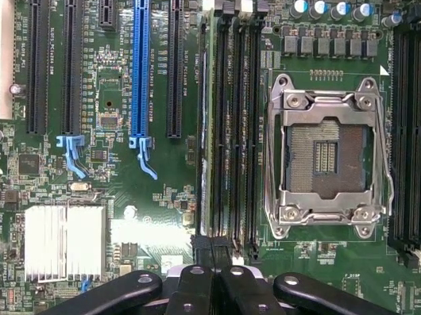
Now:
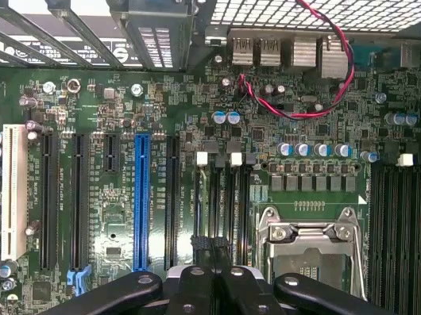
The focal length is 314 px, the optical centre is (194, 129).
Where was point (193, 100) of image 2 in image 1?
out of view
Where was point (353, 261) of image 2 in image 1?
[375, 133]
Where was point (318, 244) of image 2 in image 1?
[338, 113]
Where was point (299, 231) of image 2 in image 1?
[315, 98]
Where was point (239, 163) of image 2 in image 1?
[250, 10]
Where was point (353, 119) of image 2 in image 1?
out of view
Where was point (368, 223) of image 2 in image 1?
[391, 96]
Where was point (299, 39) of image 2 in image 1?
out of view
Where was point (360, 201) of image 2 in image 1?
[381, 72]
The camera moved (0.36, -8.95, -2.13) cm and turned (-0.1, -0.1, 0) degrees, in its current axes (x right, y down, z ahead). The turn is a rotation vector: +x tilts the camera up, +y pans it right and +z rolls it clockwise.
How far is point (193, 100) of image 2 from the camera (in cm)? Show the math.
In image 1: out of view, so can't triangulate
Estimated depth ≈ 21.6 cm
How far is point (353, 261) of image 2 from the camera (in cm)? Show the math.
In image 1: (375, 133)
Lens distortion: small
Without the rotation = (375, 133) rotated by (0.1, 0.1, 0) degrees = (376, 132)
Parallax in y = 132 − 261 = -129 px
Pixels from centre = 132 − 129 = 3 px
Depth = (focal length × move down − pixels from centre × move ahead) / parallax = (314 × (-8.95) − 3 × (-2.13)) / (-129) = (-2810.3 − (-6.39)) / (-129) = -2803.91 / (-129) = 21.7 cm
